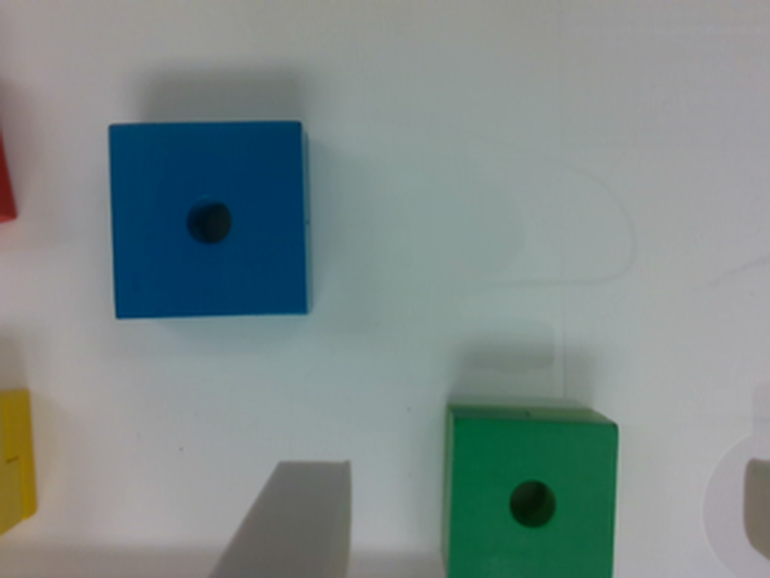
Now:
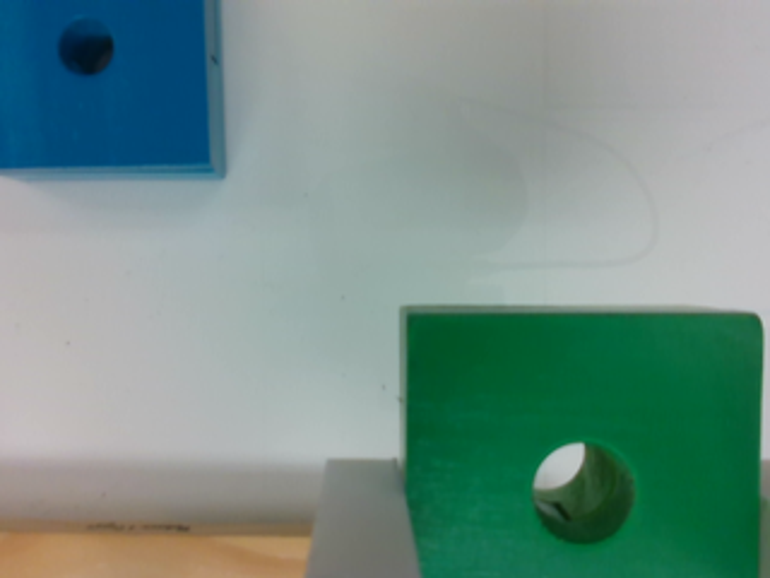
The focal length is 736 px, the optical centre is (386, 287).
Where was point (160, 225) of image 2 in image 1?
[258, 351]
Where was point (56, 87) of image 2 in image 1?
[184, 253]
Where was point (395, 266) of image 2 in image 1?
[455, 383]
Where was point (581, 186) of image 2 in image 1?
[611, 315]
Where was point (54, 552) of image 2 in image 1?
out of view
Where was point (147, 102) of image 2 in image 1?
[258, 263]
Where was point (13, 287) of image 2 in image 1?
[137, 405]
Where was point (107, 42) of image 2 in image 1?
[219, 207]
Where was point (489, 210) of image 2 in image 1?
[534, 336]
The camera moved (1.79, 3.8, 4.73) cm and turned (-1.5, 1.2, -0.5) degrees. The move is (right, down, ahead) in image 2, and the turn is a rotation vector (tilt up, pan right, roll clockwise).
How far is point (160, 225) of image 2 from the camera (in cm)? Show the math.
In image 1: (258, 351)
Lens distortion: small
Without the rotation = (258, 351) rotated by (1.5, -1.2, 0.5) degrees = (242, 331)
Shift in y = 331 - 225 = 106 px
Pixels from centre = 331 - 287 = 44 px
Depth = (focal length * move down - pixels from centre * move ahead) / shift = (736 * 3.8 - 44 * 4.73) / 106 = (2796.8 - 208.12) / 106 = 2588.68 / 106 = 24.4 cm
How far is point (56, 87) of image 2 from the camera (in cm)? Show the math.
In image 1: (184, 253)
Lens distortion: small
Without the rotation = (184, 253) rotated by (1.5, -1.2, 0.5) degrees = (167, 232)
Shift in y = 232 - 87 = 145 px
Pixels from centre = 232 - 287 = -55 px
Depth = (focal length * move down - pixels from centre * move ahead) / shift = (736 * 3.8 - (-55) * 4.73) / 145 = (2796.8 - (-260.15)) / 145 = 3056.95 / 145 = 21.1 cm
